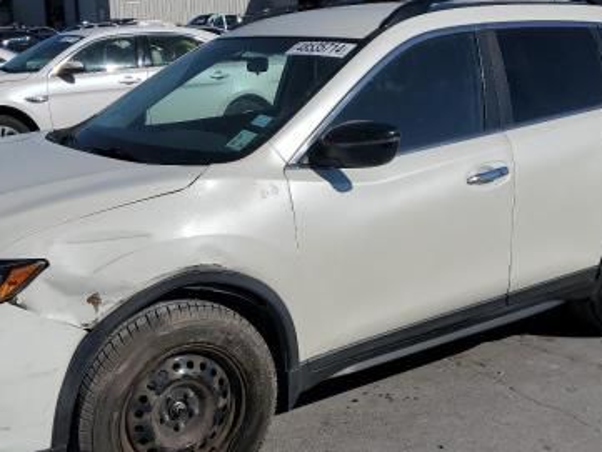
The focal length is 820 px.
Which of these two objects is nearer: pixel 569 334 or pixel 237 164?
pixel 237 164

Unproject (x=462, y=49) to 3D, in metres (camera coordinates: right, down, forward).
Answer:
(0.73, -0.80, 3.78)

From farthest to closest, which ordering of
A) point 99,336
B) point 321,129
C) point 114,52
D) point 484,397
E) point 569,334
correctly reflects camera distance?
point 114,52 → point 569,334 → point 484,397 → point 321,129 → point 99,336

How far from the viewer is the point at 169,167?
310cm

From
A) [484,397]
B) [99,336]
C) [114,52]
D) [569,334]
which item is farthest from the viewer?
[114,52]

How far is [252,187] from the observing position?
3.04 metres

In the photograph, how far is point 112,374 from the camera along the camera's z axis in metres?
2.71

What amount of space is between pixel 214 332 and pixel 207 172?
59 cm

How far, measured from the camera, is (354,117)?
3.38 meters

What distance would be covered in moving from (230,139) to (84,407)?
4.03ft

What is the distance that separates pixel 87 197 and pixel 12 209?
0.84 ft

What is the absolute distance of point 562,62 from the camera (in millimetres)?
4168

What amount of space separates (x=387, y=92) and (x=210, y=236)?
1.08 metres

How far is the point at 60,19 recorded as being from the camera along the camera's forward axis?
4714cm

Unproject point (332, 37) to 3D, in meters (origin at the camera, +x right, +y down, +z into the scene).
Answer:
(0.14, -0.83, 3.65)

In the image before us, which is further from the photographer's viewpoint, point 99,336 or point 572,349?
point 572,349

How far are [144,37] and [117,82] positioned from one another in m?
0.75

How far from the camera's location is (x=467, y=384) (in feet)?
13.5

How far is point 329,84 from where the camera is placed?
3360 mm

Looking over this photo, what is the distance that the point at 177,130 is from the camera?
3632 mm

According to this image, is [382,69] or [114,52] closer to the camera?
[382,69]

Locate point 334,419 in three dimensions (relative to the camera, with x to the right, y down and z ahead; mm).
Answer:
(151, 886, 3747)

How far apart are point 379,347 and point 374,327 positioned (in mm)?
109
